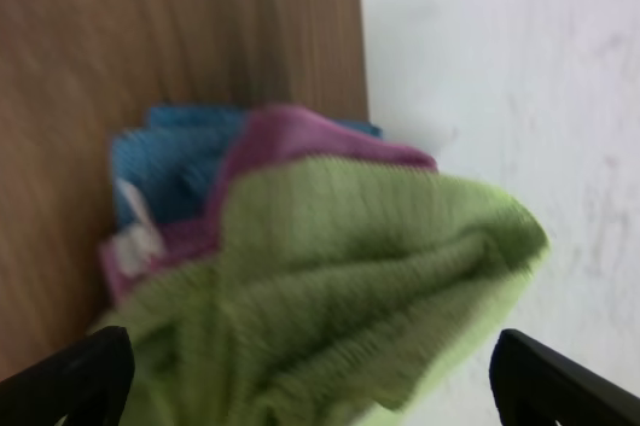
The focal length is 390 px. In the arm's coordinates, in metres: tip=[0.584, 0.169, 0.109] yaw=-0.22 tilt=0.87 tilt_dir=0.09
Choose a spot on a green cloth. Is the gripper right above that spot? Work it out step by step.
Green cloth: at (384, 237)
Spot straight below the gripper: (171, 279)
Error right in the image ≈ 0.063 m
Error up in the image ≈ 0.011 m
Image right, in the arm's axes = (cos(yaw), sin(yaw)) = (cos(-0.22), sin(-0.22)) = (0.976, -0.218)
Image up, in the arm's axes = (-sin(yaw), cos(yaw)) = (0.218, 0.976)
Move = error right * image right + error up * image up = 0.063 * (0.976, -0.218) + 0.011 * (0.218, 0.976) = (0.064, -0.003) m
New position = tip + move = (0.584, 0.169) + (0.064, -0.003) = (0.648, 0.166) m
Length of the move = sqrt(0.064^2 + (-0.003)^2) = 0.064 m
Lined up (within 0.02 m)? 0.064 >= 0.02, so no
